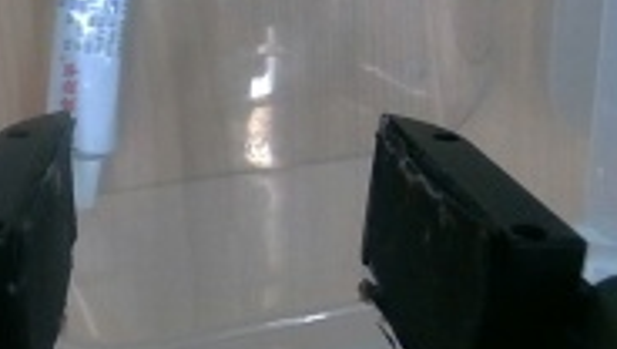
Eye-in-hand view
Distance from camera to the spot at pixel 212,62: does it exceed 10 cm? Yes or no?
=> Yes
Distance from camera to the spot at pixel 531,58: does it exceed 20 cm? Yes or no?
=> Yes
Distance from camera to the spot at pixel 601,55: does it exceed 40 cm? Yes or no?
=> No
